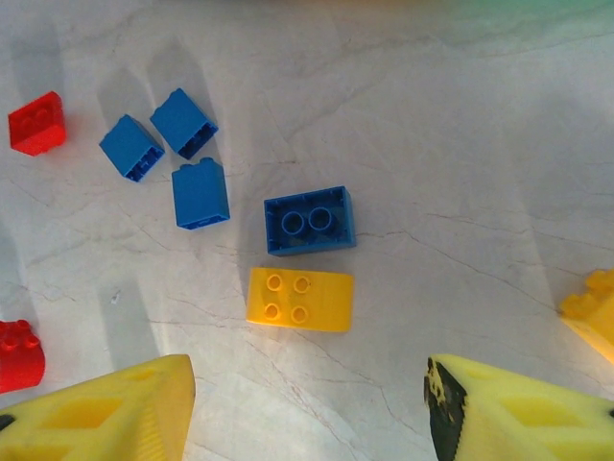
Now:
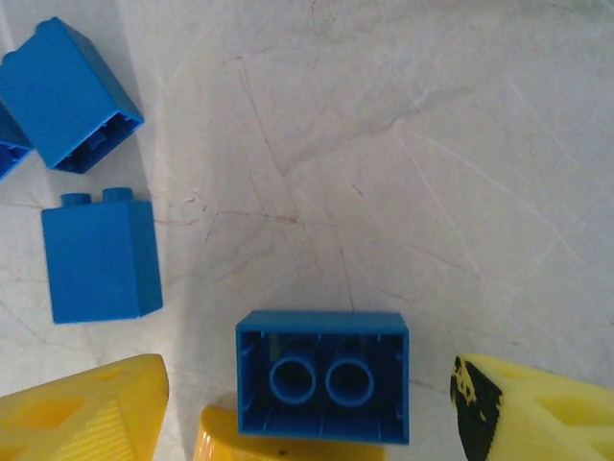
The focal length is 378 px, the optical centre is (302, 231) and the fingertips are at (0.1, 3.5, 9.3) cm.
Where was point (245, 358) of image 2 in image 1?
[269, 216]
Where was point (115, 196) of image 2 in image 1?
[205, 160]
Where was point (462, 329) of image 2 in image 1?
[385, 201]
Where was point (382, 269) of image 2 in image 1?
[340, 177]
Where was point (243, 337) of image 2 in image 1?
[267, 205]
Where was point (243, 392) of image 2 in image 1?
[269, 232]
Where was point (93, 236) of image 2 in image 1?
[195, 179]
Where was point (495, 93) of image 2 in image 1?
[385, 84]
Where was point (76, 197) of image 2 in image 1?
[186, 165]
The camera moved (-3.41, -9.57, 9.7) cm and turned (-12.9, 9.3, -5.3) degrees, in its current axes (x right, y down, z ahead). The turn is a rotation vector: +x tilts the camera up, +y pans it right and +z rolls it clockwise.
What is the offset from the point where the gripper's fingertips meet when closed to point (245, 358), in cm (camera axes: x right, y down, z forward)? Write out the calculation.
Same point in image 1: (269, 216)
Lens distortion: small
Without the rotation = (269, 216) rotated by (12.9, -9.3, 5.3) degrees = (209, 121)
Shift in y = 121 - 358 = -237 px
Pixels from centre = 121 - 231 = -110 px
Depth = (focal length * move down - pixels from centre * move ahead) / shift = (378 * (-9.57) - (-110) * 9.7) / (-237) = (-3617.46 - (-1067)) / (-237) = -2550.46 / (-237) = 10.8 cm
Right of the camera = (x - centre x) * depth / focal length = (245 - 302) * 10.8 / 378 = -1.6 cm
Down from the camera = (y - centre y) * depth / focal length = (358 - 231) * 10.8 / 378 = 3.6 cm
From the fingertips = (right, down, depth) - fingertips = (-1.6, 3.6, 10.8) - (0.1, 3.5, 9.3) = (-1.7, 0.1, 1.5) cm
Would the fingertips close on that exact spot? maybe
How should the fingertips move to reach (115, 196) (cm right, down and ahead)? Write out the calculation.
Same point in image 1: (205, 160)
Lens distortion: small
Without the rotation = (205, 160) rotated by (12.9, -9.3, 5.3) degrees = (138, 46)
Shift in y = 46 - 196 = -150 px
Pixels from centre = 46 - 231 = -185 px
Depth = (focal length * move down - pixels from centre * move ahead) / shift = (378 * (-9.57) - (-185) * 9.7) / (-150) = (-3617.46 - (-1794.5)) / (-150) = -1822.96 / (-150) = 12.2 cm
Right of the camera = (x - centre x) * depth / focal length = (115 - 302) * 12.2 / 378 = -6.0 cm
Down from the camera = (y - centre y) * depth / focal length = (196 - 231) * 12.2 / 378 = -1.1 cm
From the fingertips = (right, down, depth) - fingertips = (-6.0, -1.1, 12.2) - (0.1, 3.5, 9.3) = (-6.1, -4.6, 2.9) cm
Would the fingertips close on that exact spot? no
